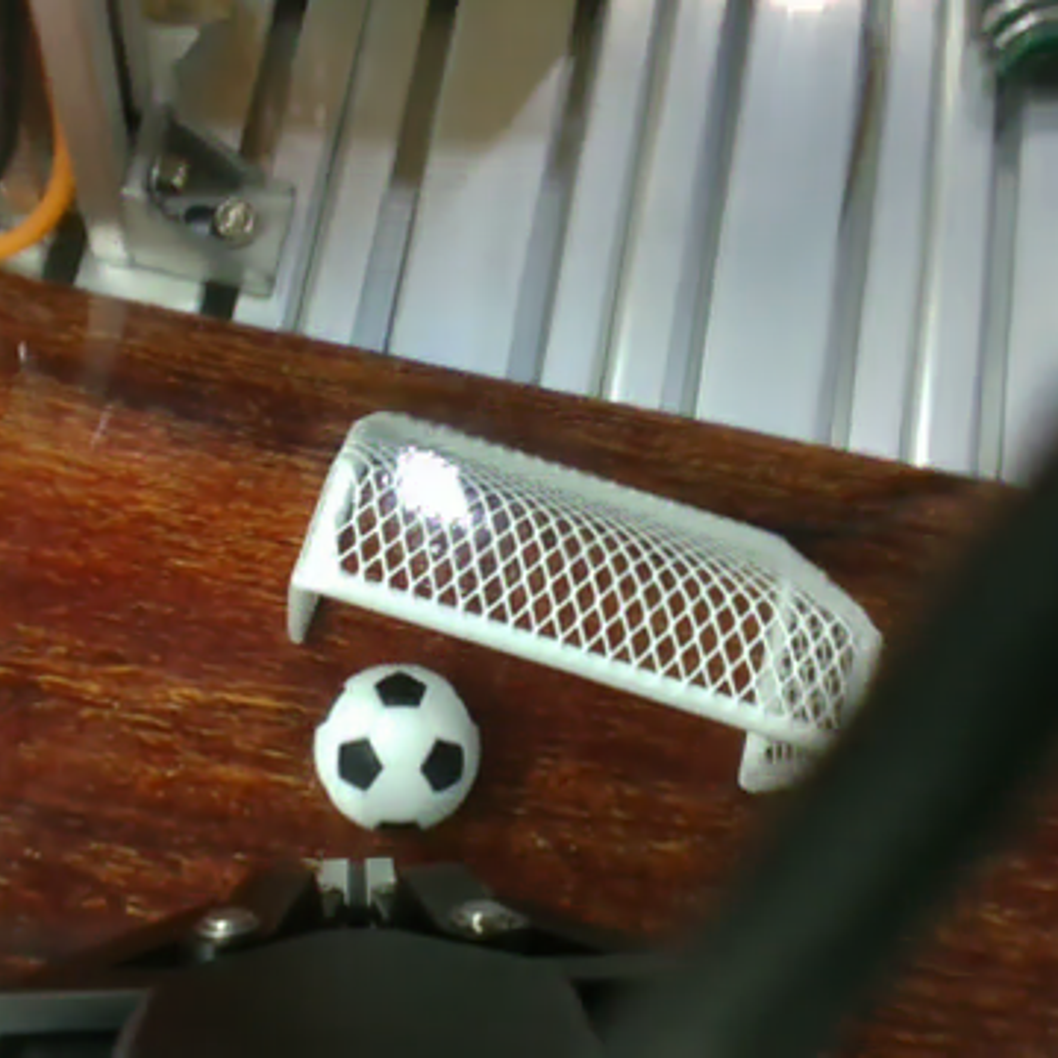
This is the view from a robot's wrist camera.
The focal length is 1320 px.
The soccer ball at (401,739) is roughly 1.3 inches across.
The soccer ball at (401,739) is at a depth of 10.6 inches.
